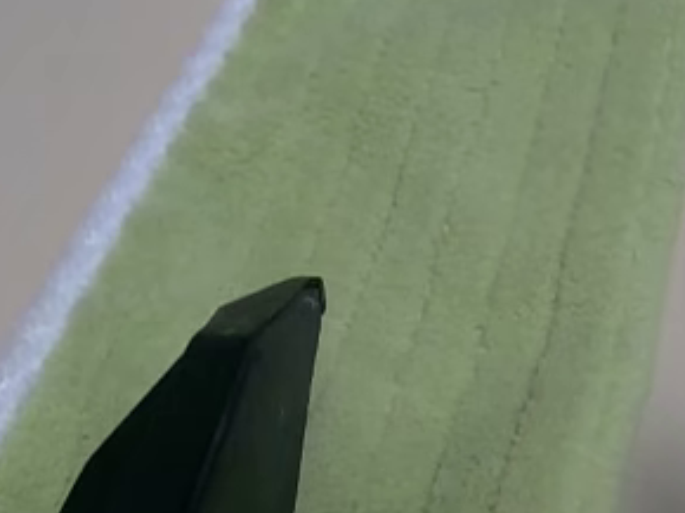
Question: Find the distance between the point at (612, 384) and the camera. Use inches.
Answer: 7.4 in

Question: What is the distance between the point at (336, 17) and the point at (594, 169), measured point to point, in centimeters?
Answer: 7.6 cm

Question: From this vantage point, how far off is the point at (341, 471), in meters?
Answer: 0.178 m

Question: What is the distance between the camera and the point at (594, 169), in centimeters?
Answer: 21.0 cm

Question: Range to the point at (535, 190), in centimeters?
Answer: 20.7 cm

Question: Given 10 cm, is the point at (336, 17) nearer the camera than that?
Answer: nope

